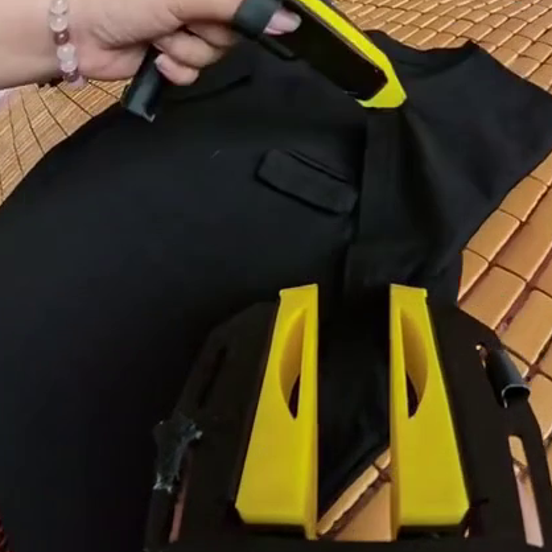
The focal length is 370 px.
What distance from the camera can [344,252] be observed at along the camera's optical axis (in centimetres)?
22.8

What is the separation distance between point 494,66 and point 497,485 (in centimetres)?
37.3

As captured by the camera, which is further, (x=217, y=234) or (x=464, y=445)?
(x=217, y=234)

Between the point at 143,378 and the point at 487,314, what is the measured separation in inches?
8.37

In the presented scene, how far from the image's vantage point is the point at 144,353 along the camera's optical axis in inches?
9.47

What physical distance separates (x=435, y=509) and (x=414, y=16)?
1.759 feet

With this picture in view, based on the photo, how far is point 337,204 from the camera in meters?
0.25

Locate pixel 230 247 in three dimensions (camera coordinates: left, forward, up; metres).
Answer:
(0.033, 0.262, 0.020)

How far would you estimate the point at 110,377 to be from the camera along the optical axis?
0.789 feet

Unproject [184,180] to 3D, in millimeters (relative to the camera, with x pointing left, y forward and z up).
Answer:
(83, 324, 84)

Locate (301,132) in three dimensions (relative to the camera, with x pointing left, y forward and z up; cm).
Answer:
(-1.9, 30.8, 12.4)

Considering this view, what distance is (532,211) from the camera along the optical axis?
203 mm

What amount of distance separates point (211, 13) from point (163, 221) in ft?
0.58

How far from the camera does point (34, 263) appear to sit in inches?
13.71

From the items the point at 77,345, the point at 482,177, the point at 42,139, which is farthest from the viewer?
the point at 42,139

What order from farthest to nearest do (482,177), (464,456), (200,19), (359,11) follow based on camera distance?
(359,11)
(482,177)
(200,19)
(464,456)

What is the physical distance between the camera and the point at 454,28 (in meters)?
0.35

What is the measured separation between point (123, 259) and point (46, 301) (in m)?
0.09

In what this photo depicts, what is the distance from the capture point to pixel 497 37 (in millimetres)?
322

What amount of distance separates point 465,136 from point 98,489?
0.35 m

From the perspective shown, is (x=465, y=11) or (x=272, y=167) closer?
(x=272, y=167)

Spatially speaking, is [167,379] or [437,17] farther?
[437,17]

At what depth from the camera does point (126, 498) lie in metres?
0.19
